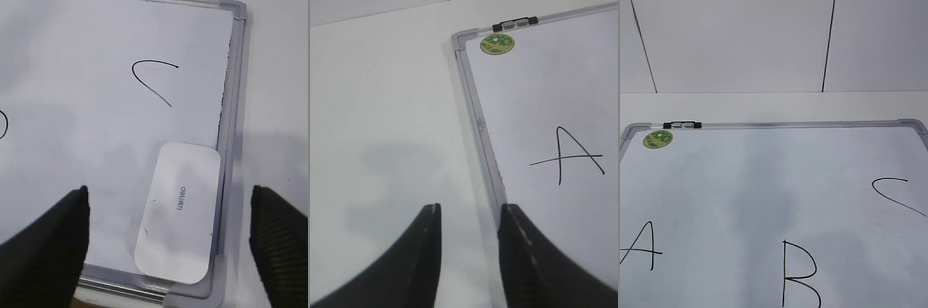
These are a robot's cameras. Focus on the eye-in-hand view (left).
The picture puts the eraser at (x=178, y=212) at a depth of 27.4 centimetres.
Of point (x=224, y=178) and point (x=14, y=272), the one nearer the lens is point (x=14, y=272).
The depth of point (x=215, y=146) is 35.0 centimetres.
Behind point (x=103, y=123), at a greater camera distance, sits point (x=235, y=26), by 9.0 centimetres.
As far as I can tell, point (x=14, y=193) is 32.9 centimetres from the camera.
